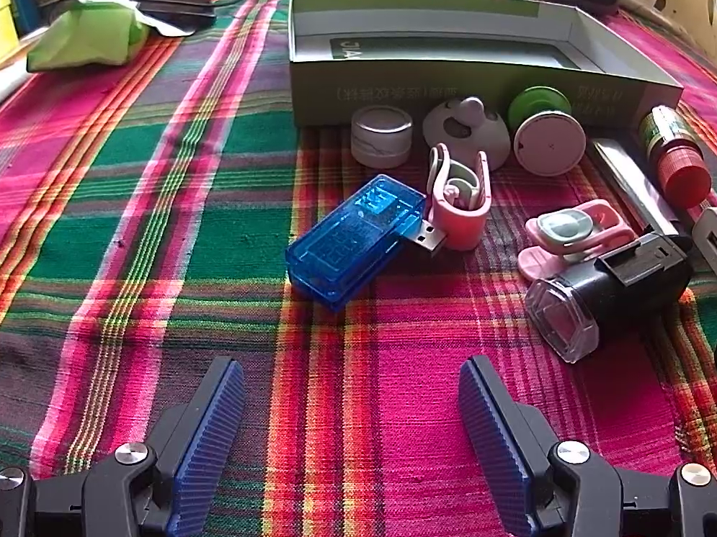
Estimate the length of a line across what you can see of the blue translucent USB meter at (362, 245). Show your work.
Actual size ≈ 2.6 cm
Edge pixels: (338, 207), (378, 271)
Apparent size = √((378 - 338)² + (271 - 207)²) = 75 px
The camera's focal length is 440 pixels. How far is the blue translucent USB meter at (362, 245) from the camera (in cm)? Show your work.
Distance = focal length × actual size / apparent size = 440 × 2.6 / 75 = 15.3 cm
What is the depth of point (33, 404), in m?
0.112
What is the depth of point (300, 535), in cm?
9.3
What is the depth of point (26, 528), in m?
0.049
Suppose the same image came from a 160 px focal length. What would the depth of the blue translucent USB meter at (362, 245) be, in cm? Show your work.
Distance = focal length × actual size / apparent size = 160 × 2.6 / 75 = 5.5 cm
